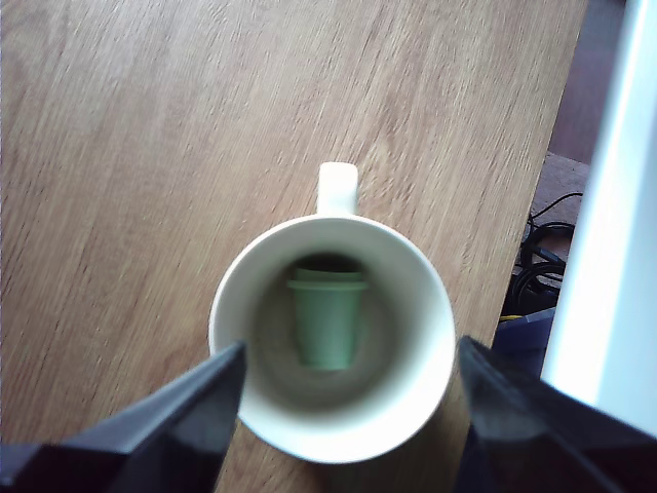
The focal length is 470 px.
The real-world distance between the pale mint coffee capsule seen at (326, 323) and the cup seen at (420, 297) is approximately 47 millimeters.
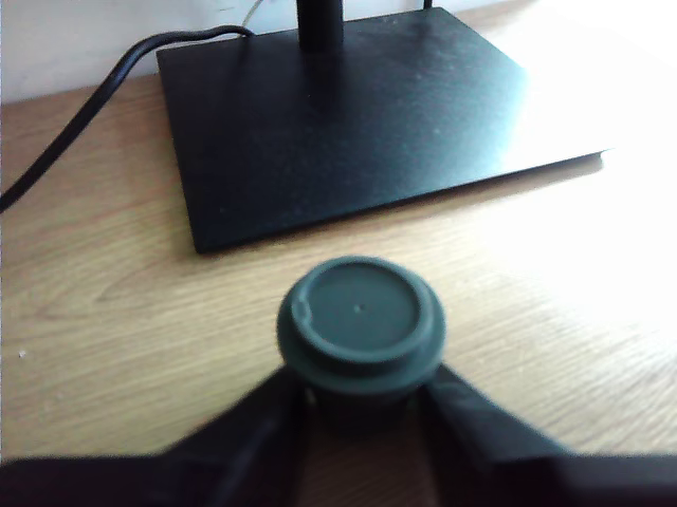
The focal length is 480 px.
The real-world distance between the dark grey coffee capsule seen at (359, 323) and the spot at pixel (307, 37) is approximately 215 millimeters.
